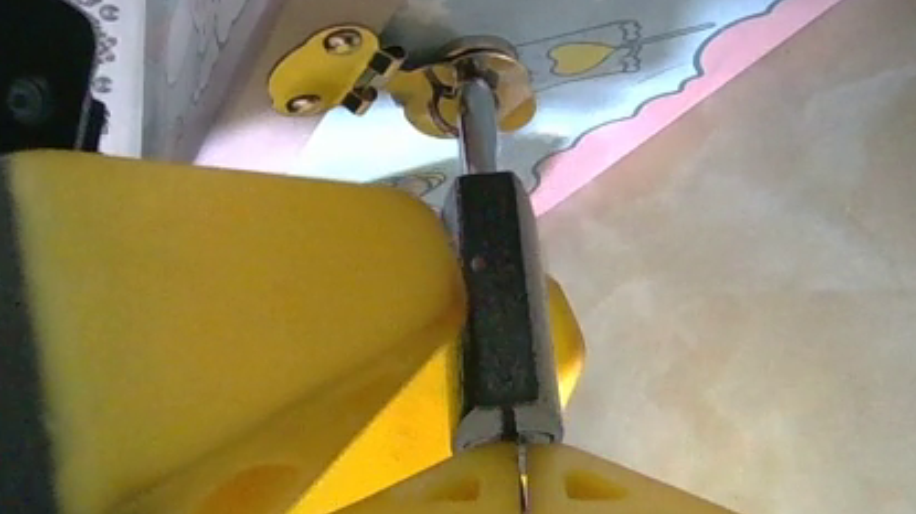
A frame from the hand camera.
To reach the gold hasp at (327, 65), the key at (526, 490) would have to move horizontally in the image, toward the left.
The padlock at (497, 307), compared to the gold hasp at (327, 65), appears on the right side in the image.
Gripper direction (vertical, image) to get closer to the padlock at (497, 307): up.
